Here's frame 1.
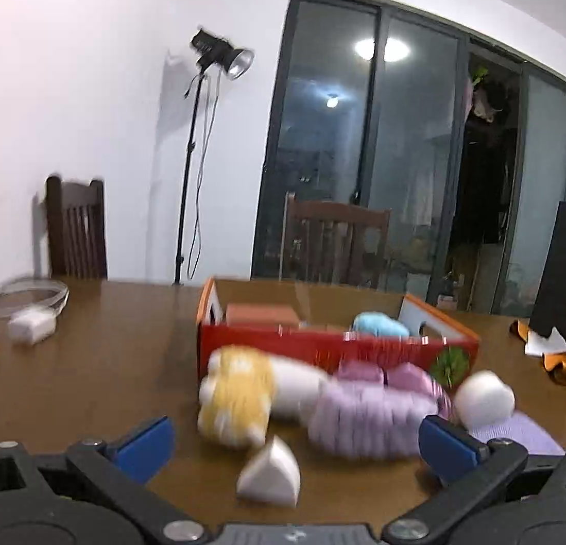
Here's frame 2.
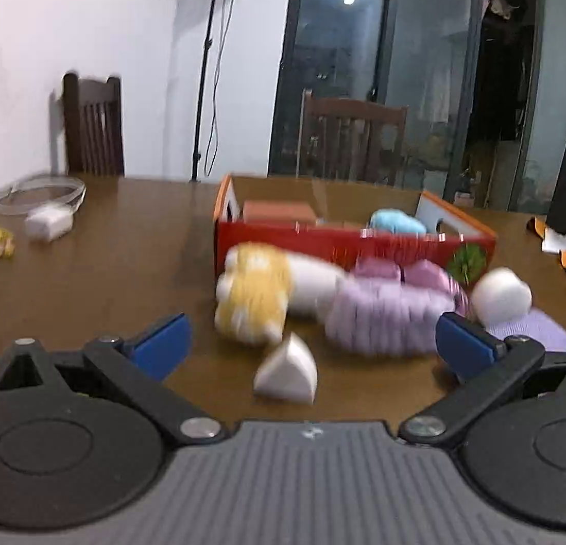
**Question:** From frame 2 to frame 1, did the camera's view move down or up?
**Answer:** up

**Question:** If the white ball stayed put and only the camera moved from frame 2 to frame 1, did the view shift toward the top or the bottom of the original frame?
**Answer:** the top

